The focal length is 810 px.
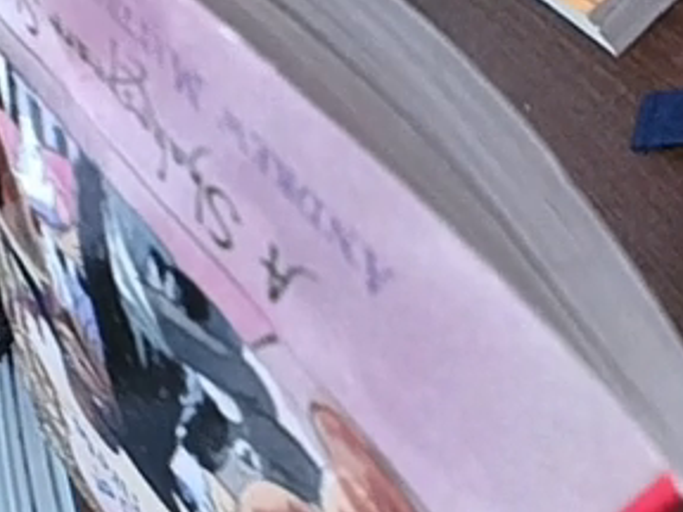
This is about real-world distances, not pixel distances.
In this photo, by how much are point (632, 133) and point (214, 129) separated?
0.859 feet

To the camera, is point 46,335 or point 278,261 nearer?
point 278,261

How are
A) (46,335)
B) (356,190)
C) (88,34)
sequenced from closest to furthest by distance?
(356,190)
(88,34)
(46,335)

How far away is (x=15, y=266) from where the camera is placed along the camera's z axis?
15.0 centimetres

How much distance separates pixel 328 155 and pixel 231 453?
0.164 ft

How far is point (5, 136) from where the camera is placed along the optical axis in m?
0.123

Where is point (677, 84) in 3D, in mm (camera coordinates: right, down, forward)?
(129, -69, 290)

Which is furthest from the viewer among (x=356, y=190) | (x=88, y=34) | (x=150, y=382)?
(x=150, y=382)

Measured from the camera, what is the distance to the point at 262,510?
0.095 metres

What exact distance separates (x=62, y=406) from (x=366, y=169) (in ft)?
0.418

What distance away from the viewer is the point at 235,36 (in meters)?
0.060

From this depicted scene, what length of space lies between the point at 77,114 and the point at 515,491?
0.066m

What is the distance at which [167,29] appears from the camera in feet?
0.219

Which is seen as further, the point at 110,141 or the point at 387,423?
the point at 110,141

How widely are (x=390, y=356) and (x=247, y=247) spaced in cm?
1.7

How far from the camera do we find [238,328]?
0.078m

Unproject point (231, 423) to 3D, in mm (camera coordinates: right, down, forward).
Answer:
(-13, 19, 90)

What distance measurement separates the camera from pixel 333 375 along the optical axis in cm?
6.8

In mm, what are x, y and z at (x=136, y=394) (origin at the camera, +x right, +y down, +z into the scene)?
(-30, 20, 114)

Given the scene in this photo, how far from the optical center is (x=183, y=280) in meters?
0.084

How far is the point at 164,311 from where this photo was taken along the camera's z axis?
0.302ft

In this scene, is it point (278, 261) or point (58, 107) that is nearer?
point (278, 261)
